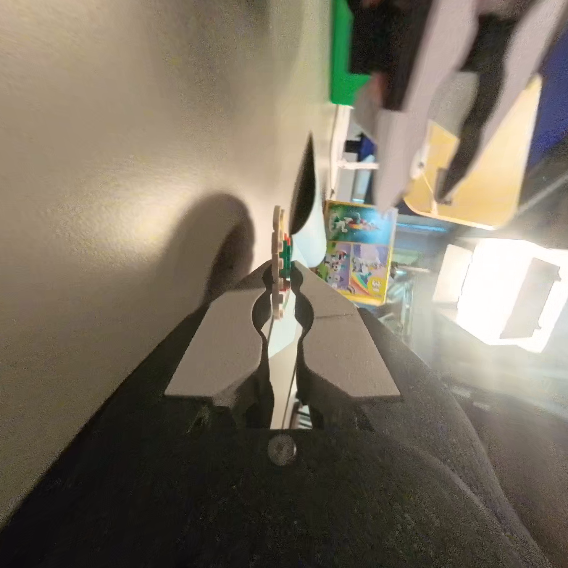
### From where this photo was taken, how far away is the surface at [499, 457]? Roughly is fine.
Around 116 inches.

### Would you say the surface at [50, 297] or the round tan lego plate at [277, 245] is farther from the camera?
The round tan lego plate at [277, 245] is farther.

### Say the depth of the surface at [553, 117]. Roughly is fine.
48 inches, roughly.

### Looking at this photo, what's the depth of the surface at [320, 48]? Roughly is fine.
Close to 9 inches.

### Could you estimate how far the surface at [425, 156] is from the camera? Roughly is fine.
17 inches or so.

